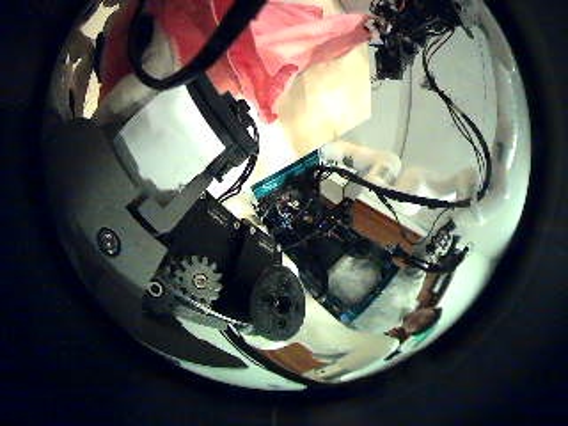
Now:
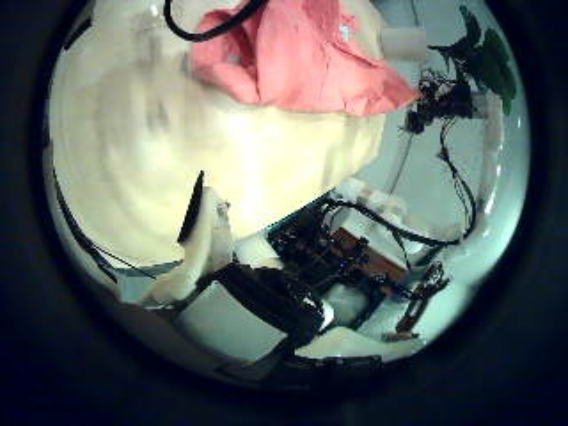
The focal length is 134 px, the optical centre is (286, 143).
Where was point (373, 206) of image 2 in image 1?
[359, 167]
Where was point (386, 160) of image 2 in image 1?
[390, 123]
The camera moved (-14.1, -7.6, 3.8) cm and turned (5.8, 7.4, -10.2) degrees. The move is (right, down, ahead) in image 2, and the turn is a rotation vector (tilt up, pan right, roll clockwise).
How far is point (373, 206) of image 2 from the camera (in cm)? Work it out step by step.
Match in image 1: (359, 167)
Lens distortion: too large to triangulate
Estimated depth ≈ 42.0 cm
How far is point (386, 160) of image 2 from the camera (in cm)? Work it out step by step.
Match in image 1: (390, 123)
Lens distortion: too large to triangulate
Estimated depth ≈ 105.6 cm
